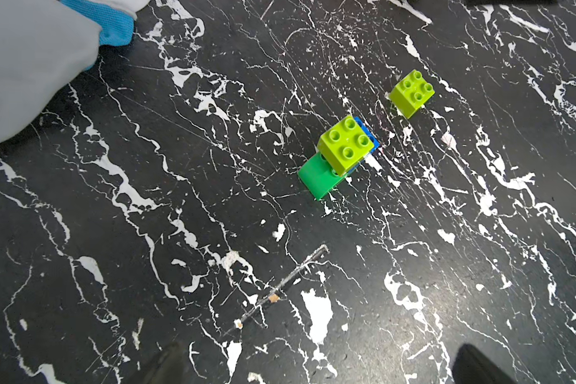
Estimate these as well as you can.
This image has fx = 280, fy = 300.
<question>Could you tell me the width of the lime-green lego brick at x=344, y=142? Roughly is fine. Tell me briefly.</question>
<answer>4 cm wide.</answer>
